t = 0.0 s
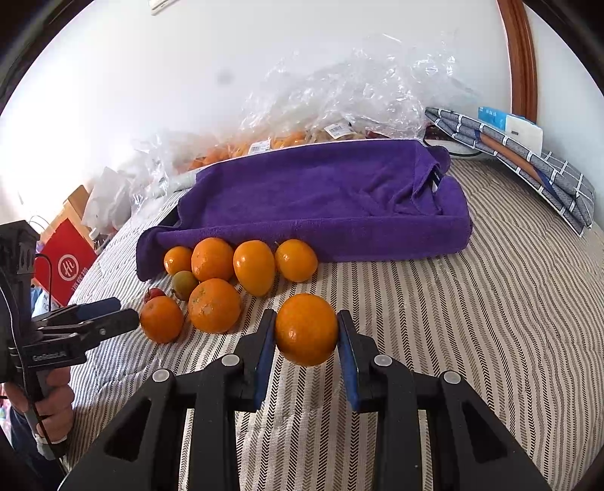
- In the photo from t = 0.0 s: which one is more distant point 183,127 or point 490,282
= point 183,127
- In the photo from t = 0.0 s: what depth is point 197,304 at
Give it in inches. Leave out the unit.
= 6
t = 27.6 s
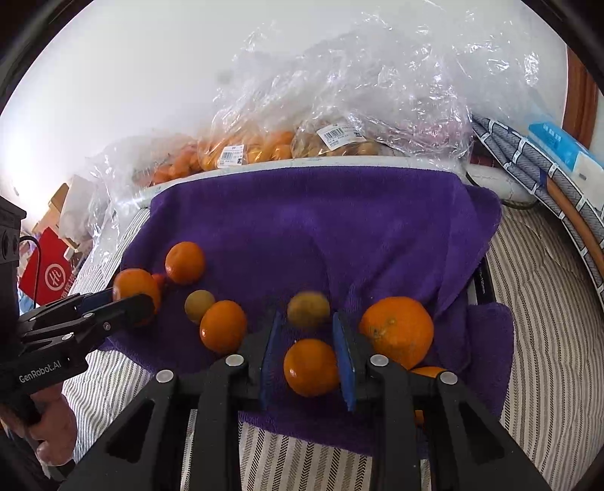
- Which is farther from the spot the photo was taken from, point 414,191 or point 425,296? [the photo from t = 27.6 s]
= point 414,191
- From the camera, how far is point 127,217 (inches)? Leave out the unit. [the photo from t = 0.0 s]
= 20
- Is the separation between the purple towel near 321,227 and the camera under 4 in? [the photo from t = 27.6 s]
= no
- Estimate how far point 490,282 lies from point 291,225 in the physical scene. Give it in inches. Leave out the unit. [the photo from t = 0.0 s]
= 7
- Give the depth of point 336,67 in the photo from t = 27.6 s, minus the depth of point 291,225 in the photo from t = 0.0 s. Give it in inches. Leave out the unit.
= 2
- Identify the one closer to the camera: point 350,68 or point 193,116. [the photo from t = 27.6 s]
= point 350,68
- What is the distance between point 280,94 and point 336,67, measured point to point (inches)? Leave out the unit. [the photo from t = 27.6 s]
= 4
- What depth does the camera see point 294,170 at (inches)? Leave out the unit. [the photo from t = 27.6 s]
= 9
